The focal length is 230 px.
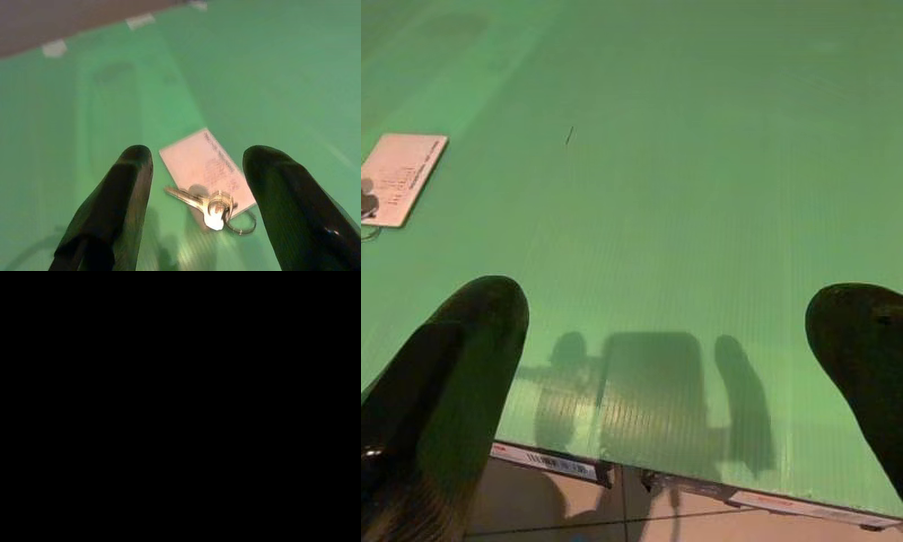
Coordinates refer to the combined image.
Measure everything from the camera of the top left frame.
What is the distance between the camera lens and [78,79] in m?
0.304

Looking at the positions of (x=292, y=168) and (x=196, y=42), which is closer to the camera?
(x=292, y=168)

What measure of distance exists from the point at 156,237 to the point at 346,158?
0.598 feet

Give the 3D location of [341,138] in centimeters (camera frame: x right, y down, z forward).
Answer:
(15.5, 0.3, 22.3)

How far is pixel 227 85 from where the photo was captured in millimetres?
277

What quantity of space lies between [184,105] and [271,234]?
0.195 m

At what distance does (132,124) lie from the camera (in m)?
0.249

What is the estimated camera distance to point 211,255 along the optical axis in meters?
0.169

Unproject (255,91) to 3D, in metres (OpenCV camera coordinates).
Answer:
(0.086, -0.051, 0.268)

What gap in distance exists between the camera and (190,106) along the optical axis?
0.260 metres

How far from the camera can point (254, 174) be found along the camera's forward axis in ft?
0.302

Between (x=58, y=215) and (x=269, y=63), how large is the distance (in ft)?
0.953

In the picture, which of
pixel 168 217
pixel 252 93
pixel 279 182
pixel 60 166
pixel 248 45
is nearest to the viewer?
pixel 279 182

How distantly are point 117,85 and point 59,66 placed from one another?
0.354 ft

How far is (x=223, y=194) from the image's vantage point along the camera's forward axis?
19.2 cm

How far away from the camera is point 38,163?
0.229 metres

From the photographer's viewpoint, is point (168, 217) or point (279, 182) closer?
point (279, 182)
